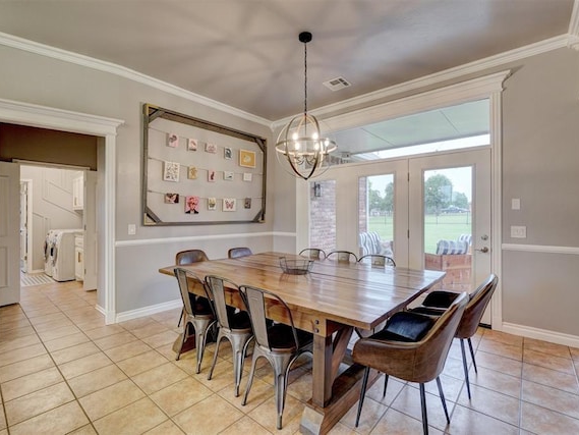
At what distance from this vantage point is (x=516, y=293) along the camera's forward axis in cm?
304

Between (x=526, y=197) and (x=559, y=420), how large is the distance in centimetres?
204

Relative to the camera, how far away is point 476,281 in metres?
3.29

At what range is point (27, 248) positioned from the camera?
6097 millimetres

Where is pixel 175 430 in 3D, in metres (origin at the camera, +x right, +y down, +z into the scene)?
(-0.67, 1.26, 1.71)

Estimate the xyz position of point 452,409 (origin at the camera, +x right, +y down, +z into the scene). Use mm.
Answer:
(1070, 1256, 1890)

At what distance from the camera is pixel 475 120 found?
3433 millimetres

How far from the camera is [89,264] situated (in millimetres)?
4726

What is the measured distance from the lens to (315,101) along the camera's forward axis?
14.2 feet

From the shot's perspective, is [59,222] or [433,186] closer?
[433,186]

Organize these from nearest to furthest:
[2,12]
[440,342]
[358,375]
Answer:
[440,342] < [358,375] < [2,12]

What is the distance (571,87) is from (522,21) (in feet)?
2.67

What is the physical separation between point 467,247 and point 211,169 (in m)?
3.57

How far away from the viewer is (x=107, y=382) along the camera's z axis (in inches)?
86.2

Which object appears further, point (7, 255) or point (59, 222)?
point (59, 222)

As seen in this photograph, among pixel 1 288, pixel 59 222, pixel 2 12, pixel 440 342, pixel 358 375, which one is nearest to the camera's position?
pixel 440 342

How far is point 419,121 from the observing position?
3824mm

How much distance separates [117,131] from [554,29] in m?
4.59

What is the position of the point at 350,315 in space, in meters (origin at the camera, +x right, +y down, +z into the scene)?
(0.32, 0.51, 1.49)

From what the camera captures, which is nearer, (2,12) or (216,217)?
(2,12)

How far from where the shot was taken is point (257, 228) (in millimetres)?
5118

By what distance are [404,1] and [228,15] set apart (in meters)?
1.46

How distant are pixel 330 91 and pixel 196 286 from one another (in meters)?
3.09
